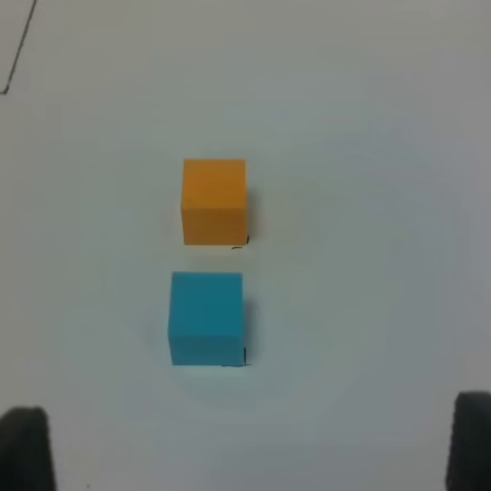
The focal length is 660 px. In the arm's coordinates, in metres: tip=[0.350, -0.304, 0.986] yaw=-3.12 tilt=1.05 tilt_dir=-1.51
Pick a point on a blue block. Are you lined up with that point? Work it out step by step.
Blue block: at (207, 317)
Spot straight below the gripper: below the image
Error right in the image ≈ -0.017 m
Error up in the image ≈ 0.150 m
Image right, in the arm's axes = (cos(yaw), sin(yaw)) = (cos(-3.12), sin(-3.12)) = (-1.000, -0.022)
Image up, in the arm's axes = (-sin(yaw), cos(yaw)) = (0.022, -1.000)
Move = error right * image right + error up * image up = -0.017 * (-1.000, -0.022) + 0.150 * (0.022, -1.000) = (0.020, -0.150) m
Goal = tip + move = (0.350, -0.304) + (0.020, -0.150) = (0.370, -0.454) m
Distance to move = sqrt(0.020^2 + (-0.150)^2) = 0.151 m
Lined up (within 0.02 m)? 0.151 >= 0.02, so no
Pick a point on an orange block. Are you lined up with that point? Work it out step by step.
Orange block: at (215, 200)
Spot straight below the gripper: below the image
Error right in the image ≈ -0.011 m
Error up in the image ≈ 0.233 m
Image right, in the arm's axes = (cos(yaw), sin(yaw)) = (cos(-3.12), sin(-3.12)) = (-1.000, -0.022)
Image up, in the arm's axes = (-sin(yaw), cos(yaw)) = (0.022, -1.000)
Move = error right * image right + error up * image up = -0.011 * (-1.000, -0.022) + 0.233 * (0.022, -1.000) = (0.016, -0.233) m
Goal = tip + move = (0.350, -0.304) + (0.016, -0.233) = (0.366, -0.537) m
Distance to move = sqrt(0.016^2 + (-0.233)^2) = 0.234 m
Lined up (within 0.02 m)? 0.234 >= 0.02, so no
